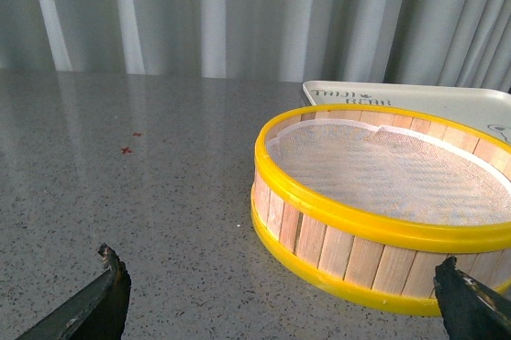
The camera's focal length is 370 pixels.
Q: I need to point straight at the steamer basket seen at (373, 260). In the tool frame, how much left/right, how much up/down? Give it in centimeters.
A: right by 6.8 centimeters, then down by 7.2 centimeters
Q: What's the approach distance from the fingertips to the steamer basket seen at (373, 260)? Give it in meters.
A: 0.094 meters
